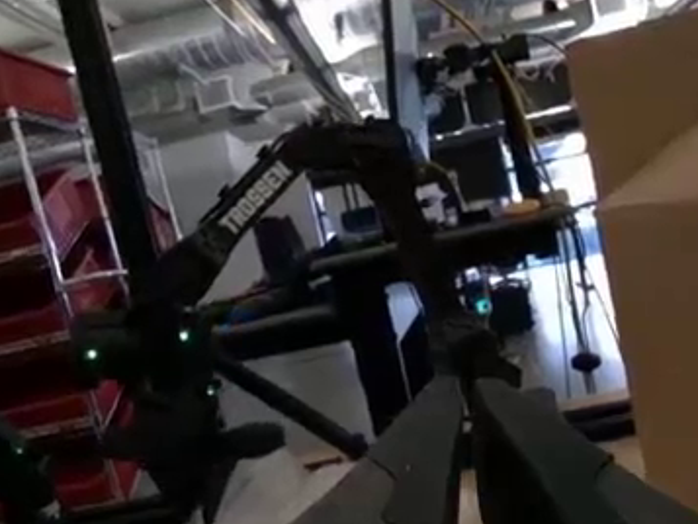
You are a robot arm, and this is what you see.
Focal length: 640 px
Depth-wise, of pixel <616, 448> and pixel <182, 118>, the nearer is pixel <616, 448>.
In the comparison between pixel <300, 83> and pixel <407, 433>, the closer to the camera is pixel <407, 433>.
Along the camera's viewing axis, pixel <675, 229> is 28.6 centimetres out.
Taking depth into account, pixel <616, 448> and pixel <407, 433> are 70.8 centimetres apart.
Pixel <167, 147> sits 461.0 centimetres from the camera.
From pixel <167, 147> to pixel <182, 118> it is 24.2 centimetres.
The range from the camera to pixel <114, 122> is 72.9 centimetres.
